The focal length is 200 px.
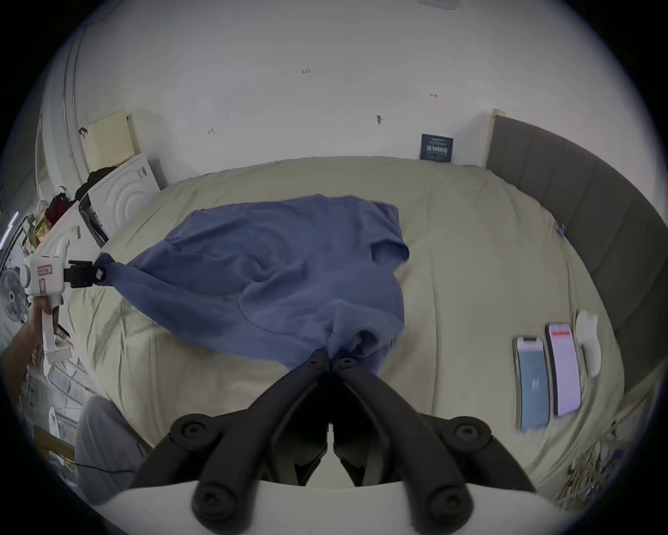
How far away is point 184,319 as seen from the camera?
180 millimetres

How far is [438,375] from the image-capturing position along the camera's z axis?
194mm

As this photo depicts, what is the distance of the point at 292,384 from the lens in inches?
2.86

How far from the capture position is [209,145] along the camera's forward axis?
93.3 cm

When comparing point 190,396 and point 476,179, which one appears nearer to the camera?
point 190,396

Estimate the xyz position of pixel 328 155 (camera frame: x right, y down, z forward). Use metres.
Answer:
(-0.028, -0.604, 0.953)

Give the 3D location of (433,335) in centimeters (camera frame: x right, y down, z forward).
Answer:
(13.2, 9.0, 23.1)

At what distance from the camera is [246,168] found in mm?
907

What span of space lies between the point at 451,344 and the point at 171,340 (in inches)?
16.83

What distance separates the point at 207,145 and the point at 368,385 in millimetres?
1457

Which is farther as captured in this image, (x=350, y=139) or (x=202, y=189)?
(x=350, y=139)

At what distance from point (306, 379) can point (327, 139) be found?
1.08m

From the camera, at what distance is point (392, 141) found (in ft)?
2.80

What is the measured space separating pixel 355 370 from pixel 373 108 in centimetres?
107.2

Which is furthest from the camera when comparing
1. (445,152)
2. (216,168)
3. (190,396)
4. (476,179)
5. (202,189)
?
(216,168)

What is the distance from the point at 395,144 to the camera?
0.86 meters

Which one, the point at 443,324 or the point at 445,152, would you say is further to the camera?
the point at 445,152

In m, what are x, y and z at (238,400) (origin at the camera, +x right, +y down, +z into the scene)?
(-0.117, 0.163, 0.189)

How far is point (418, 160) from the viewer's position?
0.81 meters

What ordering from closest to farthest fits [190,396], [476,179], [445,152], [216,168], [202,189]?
[190,396] < [476,179] < [202,189] < [445,152] < [216,168]

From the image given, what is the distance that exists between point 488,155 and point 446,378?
1.06 metres

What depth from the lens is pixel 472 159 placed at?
80.5 cm

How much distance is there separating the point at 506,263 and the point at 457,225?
139 millimetres
